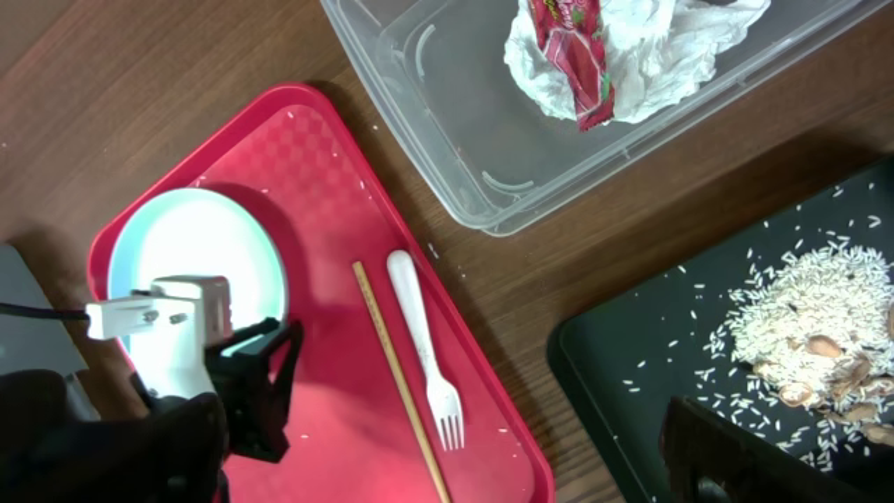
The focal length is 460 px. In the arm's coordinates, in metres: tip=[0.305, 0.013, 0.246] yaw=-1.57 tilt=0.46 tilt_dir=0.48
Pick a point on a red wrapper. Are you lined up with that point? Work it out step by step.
Red wrapper: pixel (579, 27)
Spot straight below the gripper: (520, 288)
Offset right in the image ≈ 0.039 m
Offset up in the image ≈ 0.177 m
Image right, in the arm's axes = (cos(yaw), sin(yaw)) = (cos(-1.57), sin(-1.57)) = (0.001, -1.000)
Image up, in the arm's axes = (-sin(yaw), cos(yaw)) = (1.000, 0.001)
Move = offset right * image right + offset up * image up = 0.039 * (0.001, -1.000) + 0.177 * (1.000, 0.001) = (0.177, -0.039) m
Target = tip + move = (0.305, 0.013) + (0.177, -0.039) = (0.482, -0.026) m
Distance to move = sqrt(0.177^2 + (-0.039)^2) = 0.181 m
Lined up (within 0.02 m)? 0.181 >= 0.02, so no
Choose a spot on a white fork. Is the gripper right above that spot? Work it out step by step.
White fork: pixel (442, 393)
Spot straight below the gripper: (520, 288)
Offset right in the image ≈ -0.060 m
Offset up in the image ≈ -0.083 m
Image right, in the arm's axes = (cos(yaw), sin(yaw)) = (cos(-1.57), sin(-1.57)) = (0.001, -1.000)
Image up, in the arm's axes = (-sin(yaw), cos(yaw)) = (1.000, 0.001)
Move = offset right * image right + offset up * image up = -0.060 * (0.001, -1.000) + (-0.083) * (1.000, 0.001) = (-0.083, 0.060) m
Target = tip + move = (0.305, 0.013) + (-0.083, 0.060) = (0.222, 0.073) m
Distance to move = sqrt((-0.083)^2 + 0.060^2) = 0.102 m
Lined up (within 0.02 m)? 0.102 >= 0.02, so no
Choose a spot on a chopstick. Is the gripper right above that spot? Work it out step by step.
Chopstick: pixel (358, 266)
Spot straight below the gripper: (520, 288)
Offset right in the image ≈ -0.132 m
Offset up in the image ≈ 0.015 m
Image right, in the arm's axes = (cos(yaw), sin(yaw)) = (cos(-1.57), sin(-1.57)) = (0.001, -1.000)
Image up, in the arm's axes = (-sin(yaw), cos(yaw)) = (1.000, 0.001)
Move = offset right * image right + offset up * image up = -0.132 * (0.001, -1.000) + 0.015 * (1.000, 0.001) = (0.015, 0.132) m
Target = tip + move = (0.305, 0.013) + (0.015, 0.132) = (0.320, 0.145) m
Distance to move = sqrt(0.015^2 + 0.132^2) = 0.133 m
Lined up (within 0.02 m)? 0.133 >= 0.02, so no
